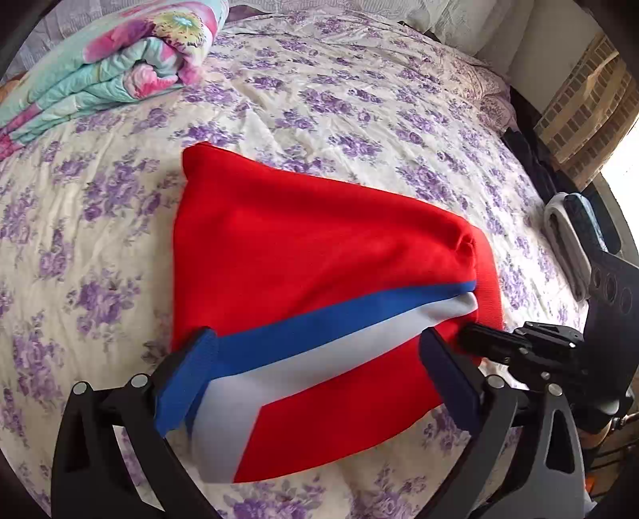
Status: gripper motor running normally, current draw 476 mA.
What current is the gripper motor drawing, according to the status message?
The gripper motor is drawing 476 mA.
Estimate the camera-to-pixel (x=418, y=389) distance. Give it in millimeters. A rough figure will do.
115
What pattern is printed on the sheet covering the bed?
Purple flowers on white
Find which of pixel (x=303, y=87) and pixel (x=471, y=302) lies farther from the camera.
pixel (x=303, y=87)
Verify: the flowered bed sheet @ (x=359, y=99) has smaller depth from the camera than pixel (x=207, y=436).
No
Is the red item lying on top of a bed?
Yes, the red item is lying on the bed.
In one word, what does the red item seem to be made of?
Fabric
